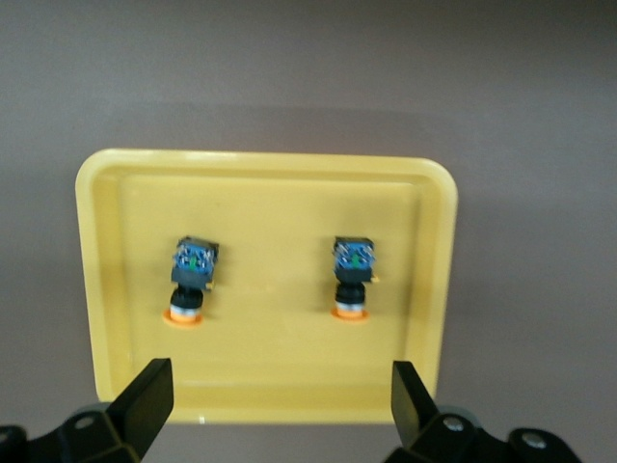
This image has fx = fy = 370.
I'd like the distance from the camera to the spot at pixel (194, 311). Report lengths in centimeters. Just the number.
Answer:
34.5
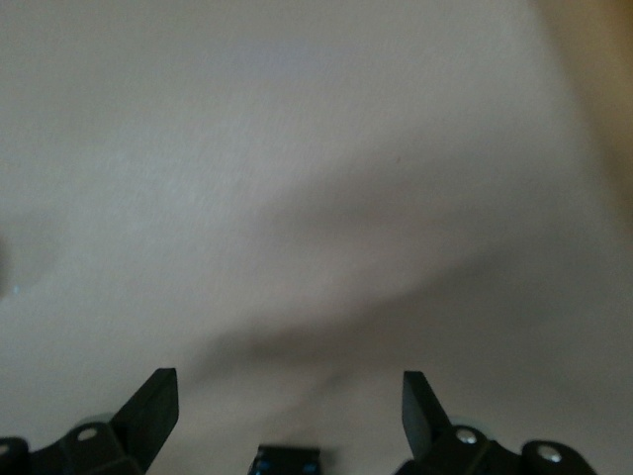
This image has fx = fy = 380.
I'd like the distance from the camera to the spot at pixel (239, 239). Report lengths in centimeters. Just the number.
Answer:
18.5
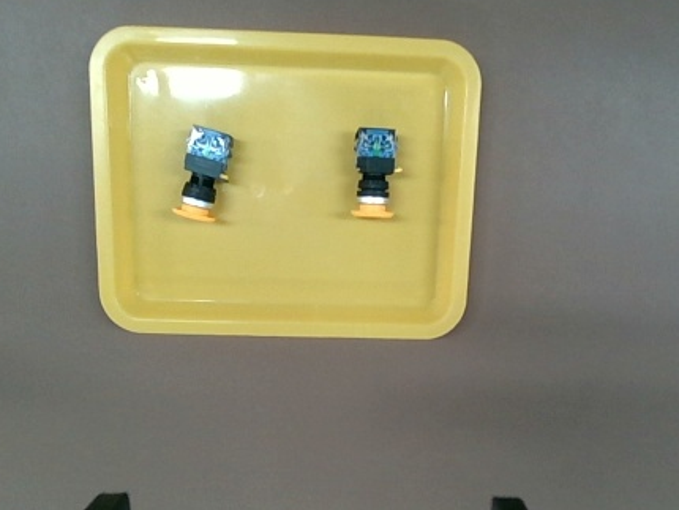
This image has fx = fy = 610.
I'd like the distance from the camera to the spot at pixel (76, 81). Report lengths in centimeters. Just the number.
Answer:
56.0
